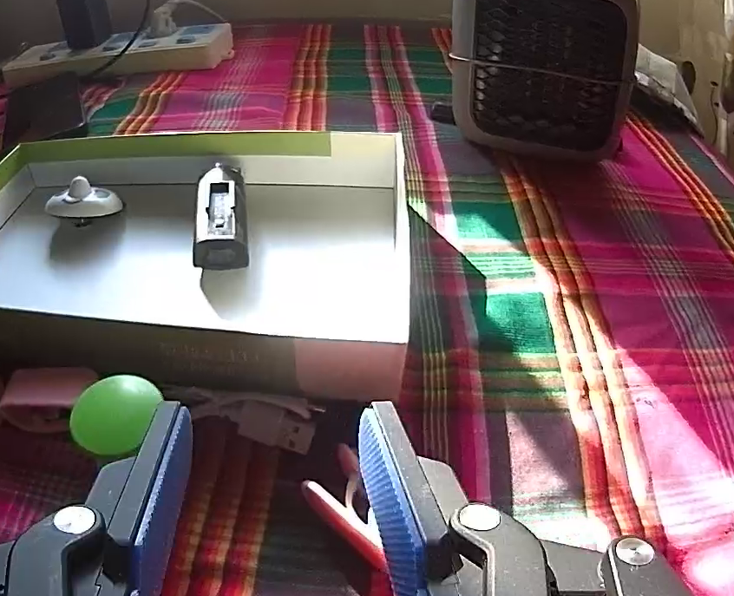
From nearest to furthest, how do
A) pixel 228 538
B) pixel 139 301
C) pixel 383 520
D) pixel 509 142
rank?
1. pixel 383 520
2. pixel 228 538
3. pixel 139 301
4. pixel 509 142

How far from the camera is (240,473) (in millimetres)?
178

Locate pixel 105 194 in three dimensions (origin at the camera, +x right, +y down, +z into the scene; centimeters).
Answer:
(-14.5, -5.8, 26.9)

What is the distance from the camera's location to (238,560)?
6.08 inches

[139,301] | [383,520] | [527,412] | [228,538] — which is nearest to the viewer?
[383,520]

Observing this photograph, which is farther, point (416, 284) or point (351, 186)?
point (351, 186)

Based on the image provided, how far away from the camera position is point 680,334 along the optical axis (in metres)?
0.232

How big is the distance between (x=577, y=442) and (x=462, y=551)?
0.134m

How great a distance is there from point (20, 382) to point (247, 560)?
11.1 cm

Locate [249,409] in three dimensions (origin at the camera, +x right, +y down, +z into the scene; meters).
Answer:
(-0.041, 0.040, 0.183)

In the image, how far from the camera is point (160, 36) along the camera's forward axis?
0.462 metres

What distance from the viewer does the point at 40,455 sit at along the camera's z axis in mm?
173

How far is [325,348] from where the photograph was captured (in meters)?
0.177

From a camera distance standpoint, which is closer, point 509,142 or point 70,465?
point 70,465

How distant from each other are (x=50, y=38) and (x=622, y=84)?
2.218 feet

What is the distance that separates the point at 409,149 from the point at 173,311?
19.2 centimetres

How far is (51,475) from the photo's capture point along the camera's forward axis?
16.7cm

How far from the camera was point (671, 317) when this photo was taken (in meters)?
0.239

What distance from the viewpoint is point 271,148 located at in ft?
0.937

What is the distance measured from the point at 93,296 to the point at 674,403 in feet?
0.898

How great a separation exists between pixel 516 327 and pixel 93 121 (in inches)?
14.01

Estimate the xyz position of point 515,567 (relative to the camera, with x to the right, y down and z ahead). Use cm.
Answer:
(2.3, 3.9, 6.9)
